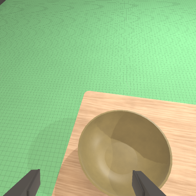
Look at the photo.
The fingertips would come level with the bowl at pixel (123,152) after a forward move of 17.4 centimeters.
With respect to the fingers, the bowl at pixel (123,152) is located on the right.
